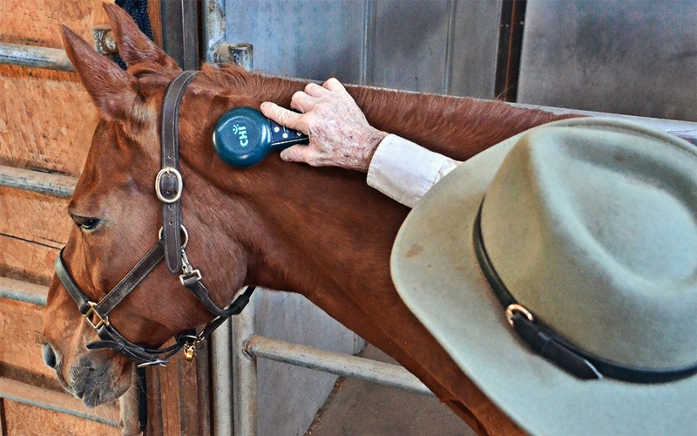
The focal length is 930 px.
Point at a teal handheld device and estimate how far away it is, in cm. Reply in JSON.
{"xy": [250, 137], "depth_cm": 144.5}
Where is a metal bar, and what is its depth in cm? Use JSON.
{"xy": [336, 363], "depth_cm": 199.7}
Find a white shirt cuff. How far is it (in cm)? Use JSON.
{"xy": [406, 169], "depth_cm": 138.7}
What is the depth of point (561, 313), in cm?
117.6
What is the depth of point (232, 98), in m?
1.499
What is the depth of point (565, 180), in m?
1.176
